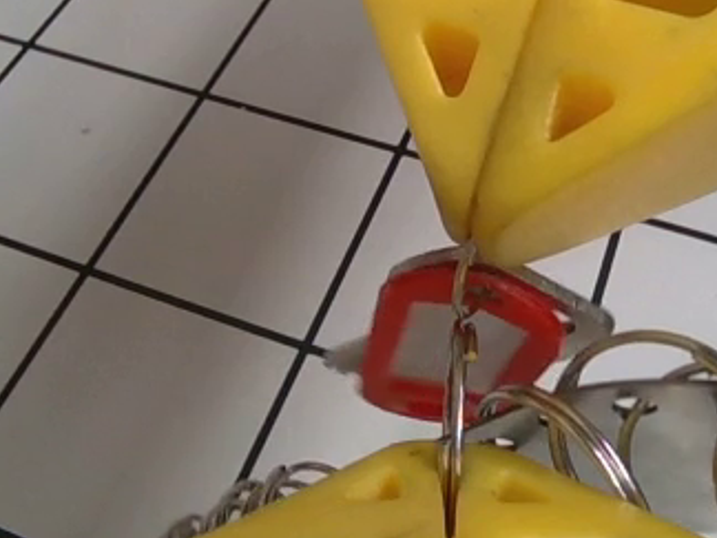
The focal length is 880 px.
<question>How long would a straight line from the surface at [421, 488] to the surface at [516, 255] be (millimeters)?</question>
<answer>23mm.</answer>
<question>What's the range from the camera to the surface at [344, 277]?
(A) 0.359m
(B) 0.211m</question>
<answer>(A)</answer>
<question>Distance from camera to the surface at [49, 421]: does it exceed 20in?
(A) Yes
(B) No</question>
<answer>(B)</answer>
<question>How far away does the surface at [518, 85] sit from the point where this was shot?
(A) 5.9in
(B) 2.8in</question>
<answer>(B)</answer>
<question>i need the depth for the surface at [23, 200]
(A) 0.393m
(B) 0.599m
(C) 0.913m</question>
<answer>(A)</answer>
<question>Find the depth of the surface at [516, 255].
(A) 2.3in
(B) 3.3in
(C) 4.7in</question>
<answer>(B)</answer>
